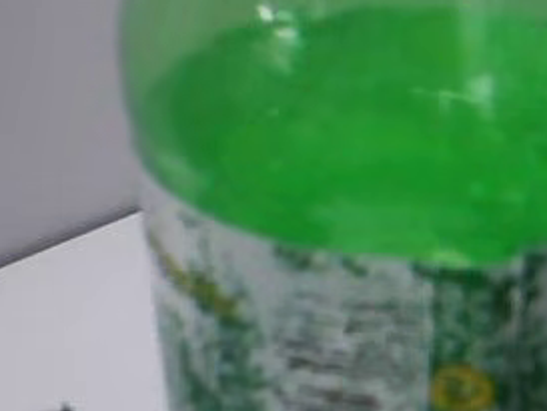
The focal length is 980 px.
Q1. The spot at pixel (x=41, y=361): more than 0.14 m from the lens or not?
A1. Yep.

